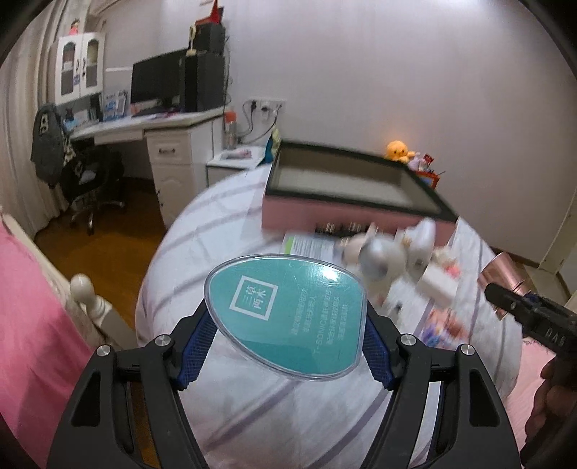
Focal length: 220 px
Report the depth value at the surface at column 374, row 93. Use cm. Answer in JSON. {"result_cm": 109.2}
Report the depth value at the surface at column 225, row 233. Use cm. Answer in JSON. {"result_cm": 26.0}
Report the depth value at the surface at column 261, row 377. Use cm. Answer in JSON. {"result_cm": 13.7}
